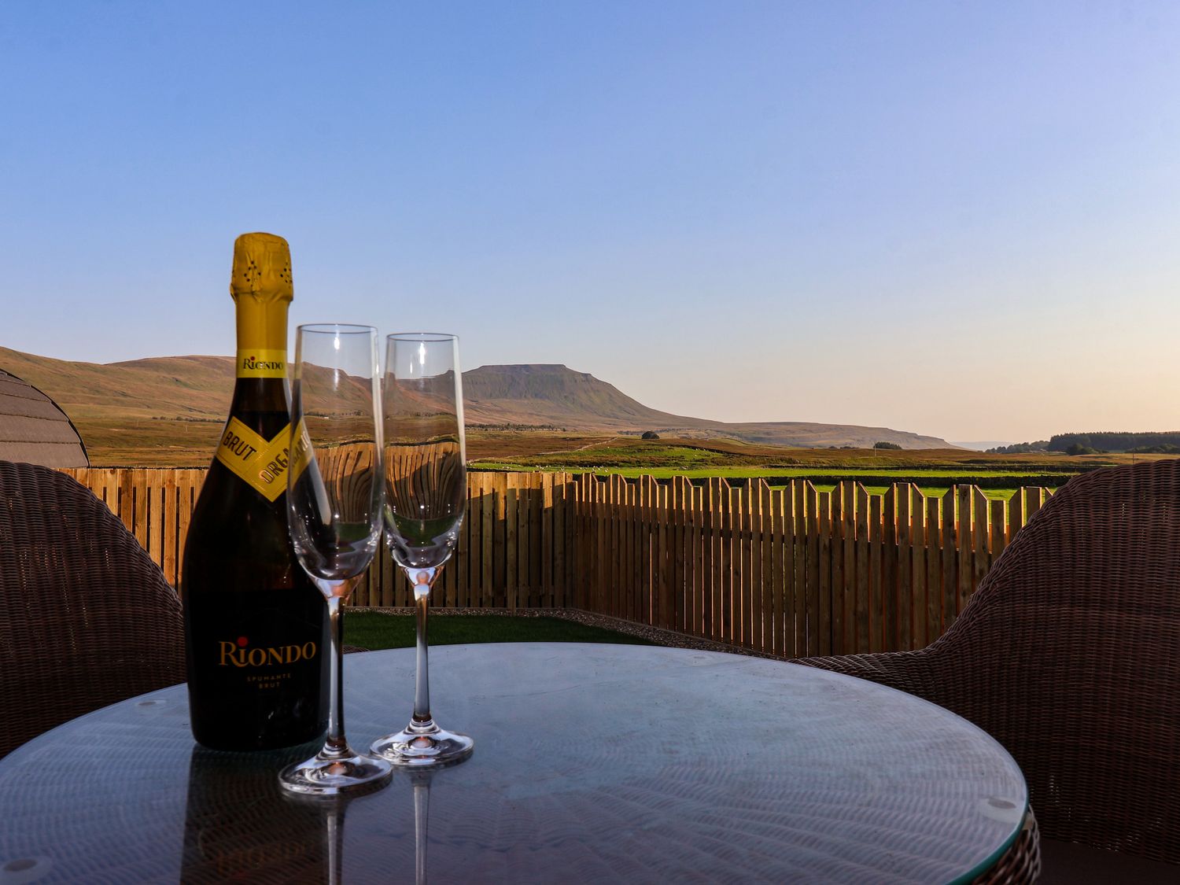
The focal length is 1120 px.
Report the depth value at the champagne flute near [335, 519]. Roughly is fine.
0.62 m

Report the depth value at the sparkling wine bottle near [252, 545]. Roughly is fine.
0.67 m

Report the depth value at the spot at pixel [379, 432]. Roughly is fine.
0.63 m

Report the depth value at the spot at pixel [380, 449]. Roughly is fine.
0.63 m

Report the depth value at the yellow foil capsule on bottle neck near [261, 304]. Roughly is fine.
0.66 m

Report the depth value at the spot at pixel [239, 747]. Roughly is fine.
0.67 m

